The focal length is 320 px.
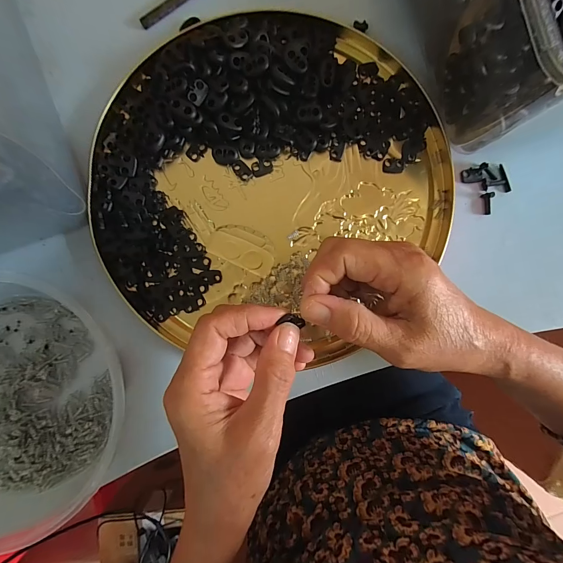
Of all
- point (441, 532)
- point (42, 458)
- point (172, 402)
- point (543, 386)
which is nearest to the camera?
point (172, 402)

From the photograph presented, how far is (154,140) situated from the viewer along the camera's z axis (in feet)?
0.85

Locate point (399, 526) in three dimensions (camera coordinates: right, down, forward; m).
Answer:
(0.092, 0.189, 0.245)

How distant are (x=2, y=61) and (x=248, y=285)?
220mm

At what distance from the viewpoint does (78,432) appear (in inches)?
10.31

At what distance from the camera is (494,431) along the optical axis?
0.57 m

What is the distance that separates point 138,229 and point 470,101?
0.30 m

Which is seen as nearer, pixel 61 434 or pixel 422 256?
pixel 422 256

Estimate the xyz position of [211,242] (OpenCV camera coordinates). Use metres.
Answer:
(-0.060, -0.034, 0.276)

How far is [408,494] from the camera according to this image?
0.28 metres

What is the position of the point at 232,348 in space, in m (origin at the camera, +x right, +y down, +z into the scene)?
(-0.033, 0.044, 0.214)

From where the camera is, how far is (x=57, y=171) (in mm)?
235

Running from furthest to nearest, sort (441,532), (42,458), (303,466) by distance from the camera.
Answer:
1. (303,466)
2. (42,458)
3. (441,532)

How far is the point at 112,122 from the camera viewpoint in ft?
0.90

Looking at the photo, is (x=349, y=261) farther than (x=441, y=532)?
No

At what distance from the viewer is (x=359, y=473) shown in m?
0.31

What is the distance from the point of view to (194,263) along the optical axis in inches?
10.85

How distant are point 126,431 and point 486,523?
0.983ft

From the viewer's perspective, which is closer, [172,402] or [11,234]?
[172,402]

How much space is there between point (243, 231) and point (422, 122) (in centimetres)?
18.5

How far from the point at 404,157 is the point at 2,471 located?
1.356 ft

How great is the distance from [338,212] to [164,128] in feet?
0.52

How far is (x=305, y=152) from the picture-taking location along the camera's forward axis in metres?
0.27
